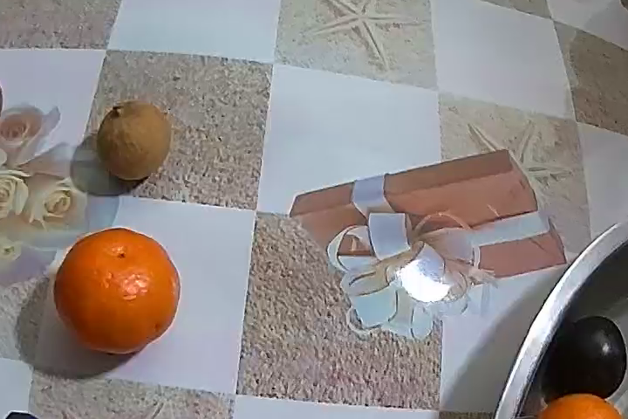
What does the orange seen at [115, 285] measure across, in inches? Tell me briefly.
The orange seen at [115, 285] has a width of 1.4 in.
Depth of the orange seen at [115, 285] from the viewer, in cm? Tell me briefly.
The distance between the lens and the orange seen at [115, 285] is 14.2 cm.
